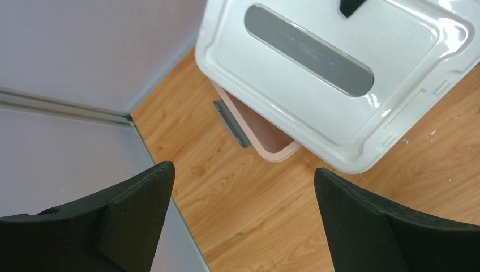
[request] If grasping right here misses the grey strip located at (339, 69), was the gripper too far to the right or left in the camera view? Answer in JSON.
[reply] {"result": "left"}
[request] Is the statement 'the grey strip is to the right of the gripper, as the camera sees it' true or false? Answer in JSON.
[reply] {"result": "true"}
